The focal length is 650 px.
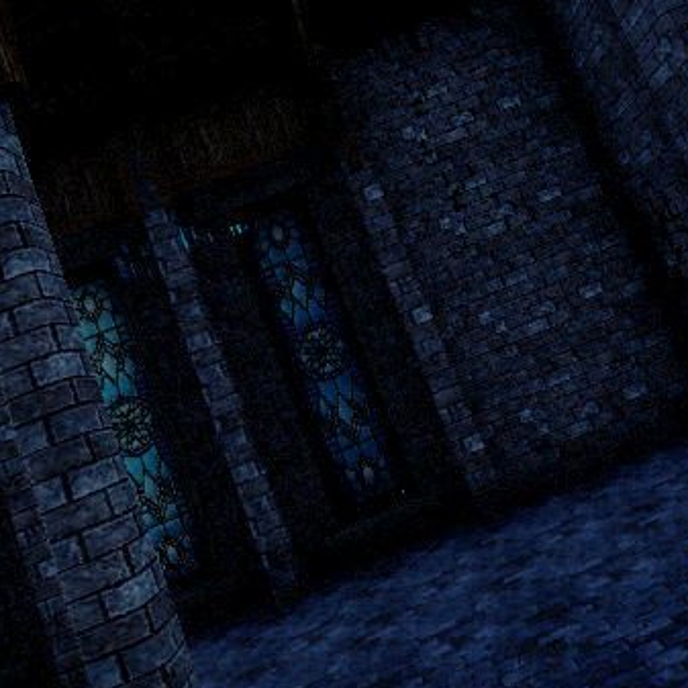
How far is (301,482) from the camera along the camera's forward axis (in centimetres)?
965

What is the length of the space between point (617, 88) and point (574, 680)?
6.95 metres

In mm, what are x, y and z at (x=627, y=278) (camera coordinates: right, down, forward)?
(4183, -992, 9242)

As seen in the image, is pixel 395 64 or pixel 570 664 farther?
pixel 395 64

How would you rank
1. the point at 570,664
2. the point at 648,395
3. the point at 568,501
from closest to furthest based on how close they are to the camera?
the point at 570,664
the point at 568,501
the point at 648,395

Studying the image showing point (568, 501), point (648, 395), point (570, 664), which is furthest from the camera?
point (648, 395)

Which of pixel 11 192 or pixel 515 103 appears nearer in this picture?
pixel 11 192

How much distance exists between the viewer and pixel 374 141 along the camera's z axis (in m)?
9.55

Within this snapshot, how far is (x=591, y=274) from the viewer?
30.4ft

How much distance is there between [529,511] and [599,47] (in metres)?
6.21

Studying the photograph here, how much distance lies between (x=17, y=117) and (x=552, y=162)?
25.7ft

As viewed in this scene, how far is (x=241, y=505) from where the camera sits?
969cm

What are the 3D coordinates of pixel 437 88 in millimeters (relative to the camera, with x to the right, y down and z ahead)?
(1452, -3922, 9516)

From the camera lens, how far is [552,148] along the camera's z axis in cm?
938

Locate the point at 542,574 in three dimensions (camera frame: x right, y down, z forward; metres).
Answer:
(1.96, 2.21, 6.53)

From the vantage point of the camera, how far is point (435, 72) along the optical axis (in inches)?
375

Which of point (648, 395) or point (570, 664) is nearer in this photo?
point (570, 664)

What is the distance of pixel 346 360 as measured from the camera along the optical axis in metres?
9.91

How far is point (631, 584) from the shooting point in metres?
5.53

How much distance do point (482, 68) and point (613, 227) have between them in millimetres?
3125

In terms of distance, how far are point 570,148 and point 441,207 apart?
216 cm

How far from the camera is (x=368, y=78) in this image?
9593 millimetres

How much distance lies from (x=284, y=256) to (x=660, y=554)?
21.2 ft
